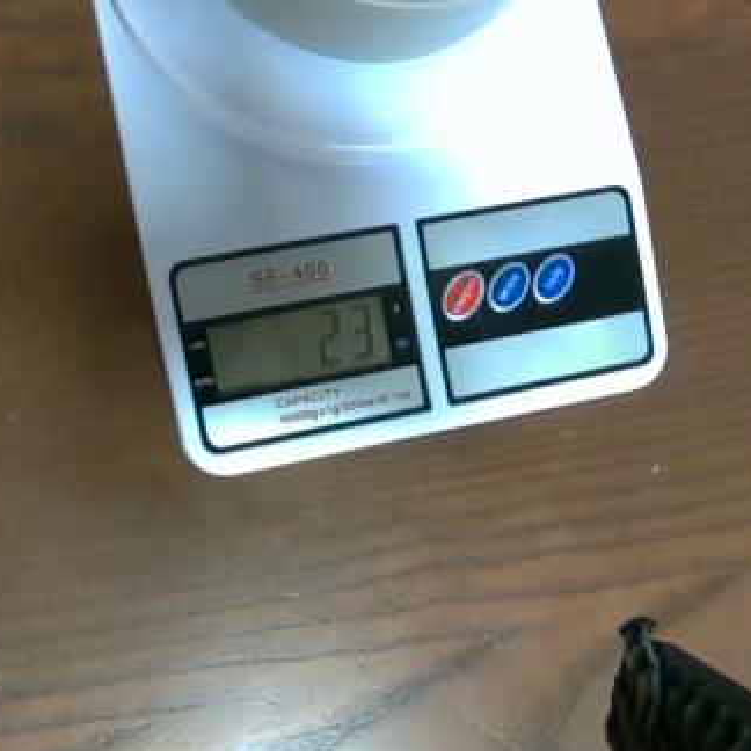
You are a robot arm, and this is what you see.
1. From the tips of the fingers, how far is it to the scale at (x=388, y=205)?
15.9 centimetres, roughly.
